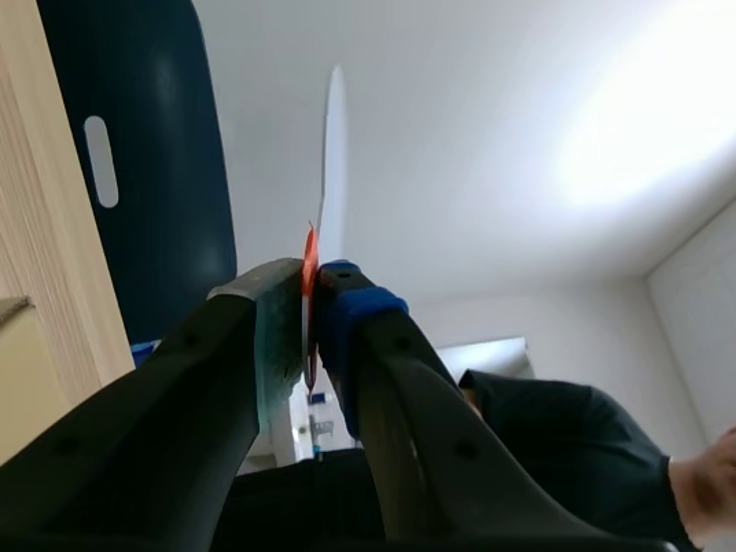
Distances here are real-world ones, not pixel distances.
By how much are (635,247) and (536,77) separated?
1.374 meters

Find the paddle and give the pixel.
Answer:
(330, 146)

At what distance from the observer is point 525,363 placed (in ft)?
9.070

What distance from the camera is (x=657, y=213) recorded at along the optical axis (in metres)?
2.154

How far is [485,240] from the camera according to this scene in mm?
2169

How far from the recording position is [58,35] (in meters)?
0.549

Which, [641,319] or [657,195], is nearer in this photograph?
[657,195]

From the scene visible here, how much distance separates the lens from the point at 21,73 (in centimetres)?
37.7

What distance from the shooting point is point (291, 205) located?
174.3cm

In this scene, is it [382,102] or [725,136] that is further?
[725,136]

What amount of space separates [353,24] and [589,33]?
0.568m

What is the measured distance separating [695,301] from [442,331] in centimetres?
119.5

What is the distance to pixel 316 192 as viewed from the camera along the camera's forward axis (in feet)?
5.563

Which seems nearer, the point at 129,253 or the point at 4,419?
the point at 4,419

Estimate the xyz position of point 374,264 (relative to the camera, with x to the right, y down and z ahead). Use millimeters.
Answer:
(25, -49, 2240)

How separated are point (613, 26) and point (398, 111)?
0.544 m

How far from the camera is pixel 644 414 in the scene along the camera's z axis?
270.7 centimetres

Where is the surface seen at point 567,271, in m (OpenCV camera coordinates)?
(0.956, -0.024, 2.577)
